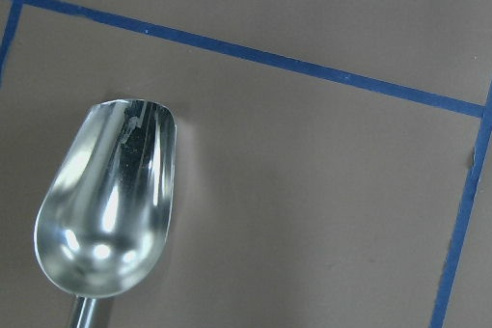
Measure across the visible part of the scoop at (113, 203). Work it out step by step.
True size ≈ 15.0 cm
Opposite edges: (71, 292), (160, 105)
Apparent size = √((160 − 71)² + (292 − 105)²) = 207 px
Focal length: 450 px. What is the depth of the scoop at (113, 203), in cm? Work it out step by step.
Distance from the camera = focal length × true size ÷ apparent size = 450 × 15.0 ÷ 207 = 32.6 cm
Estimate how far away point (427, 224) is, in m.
0.361
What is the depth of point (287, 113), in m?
0.366
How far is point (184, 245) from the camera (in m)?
0.368
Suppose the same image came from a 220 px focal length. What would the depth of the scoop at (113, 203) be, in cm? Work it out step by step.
Distance from the camera = focal length × true size ÷ apparent size = 220 × 15.0 ÷ 207 = 15.9 cm
